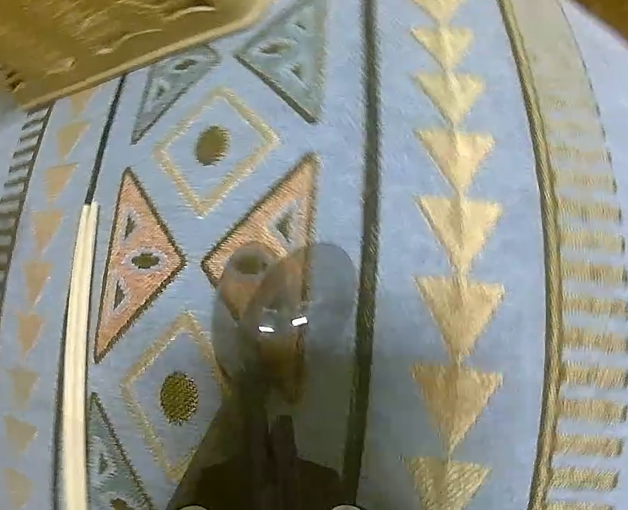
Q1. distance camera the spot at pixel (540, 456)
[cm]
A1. 10.9 cm

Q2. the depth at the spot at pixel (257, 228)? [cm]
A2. 15.6 cm

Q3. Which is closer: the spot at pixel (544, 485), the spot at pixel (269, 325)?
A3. the spot at pixel (544, 485)

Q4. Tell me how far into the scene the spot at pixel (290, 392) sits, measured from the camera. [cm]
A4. 13.6 cm

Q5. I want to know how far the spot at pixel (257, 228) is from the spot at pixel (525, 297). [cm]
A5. 9.4 cm

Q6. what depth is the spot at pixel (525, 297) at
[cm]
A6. 12.4 cm

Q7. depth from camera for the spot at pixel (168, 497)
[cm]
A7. 13.6 cm

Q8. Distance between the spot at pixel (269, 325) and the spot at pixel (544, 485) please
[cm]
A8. 10.5 cm

